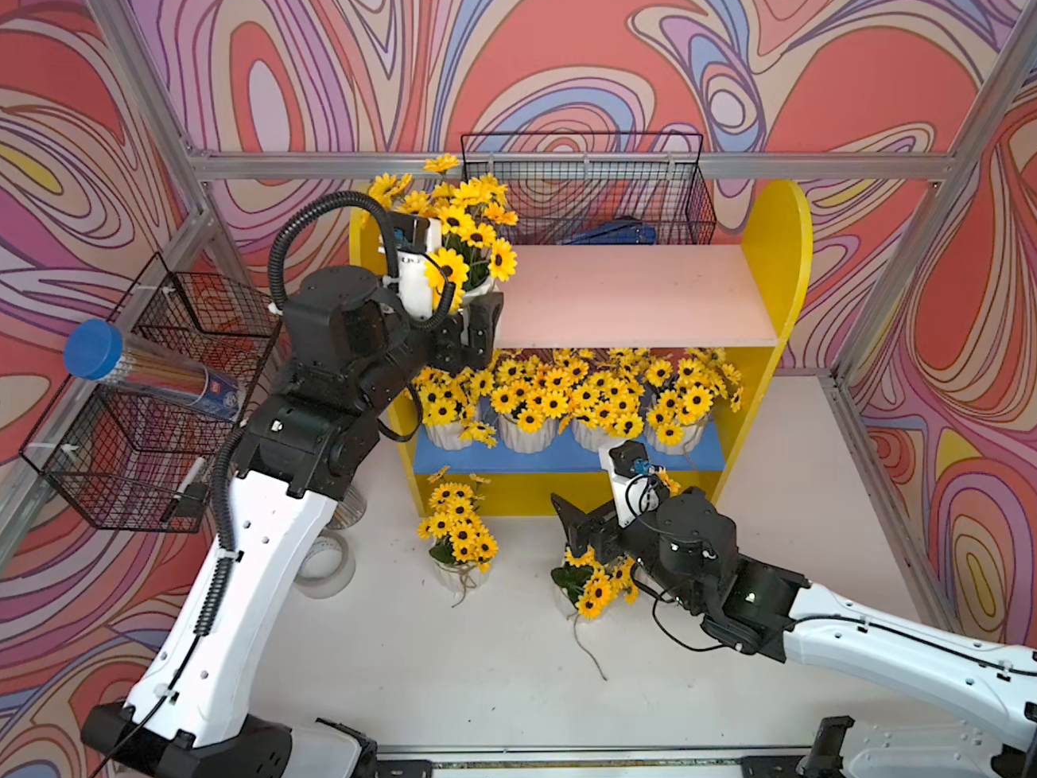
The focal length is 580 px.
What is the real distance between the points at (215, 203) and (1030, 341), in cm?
123.2
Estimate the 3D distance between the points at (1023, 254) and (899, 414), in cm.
34.8
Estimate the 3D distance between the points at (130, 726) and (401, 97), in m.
0.84
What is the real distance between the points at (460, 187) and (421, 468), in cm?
47.4
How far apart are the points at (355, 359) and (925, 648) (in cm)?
51.0
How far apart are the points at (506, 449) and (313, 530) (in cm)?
50.1
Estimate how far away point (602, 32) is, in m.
0.80
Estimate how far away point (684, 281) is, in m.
0.78
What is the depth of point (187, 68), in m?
0.81
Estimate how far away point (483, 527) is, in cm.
84.9
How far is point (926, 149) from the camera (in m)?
0.91
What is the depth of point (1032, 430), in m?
0.78
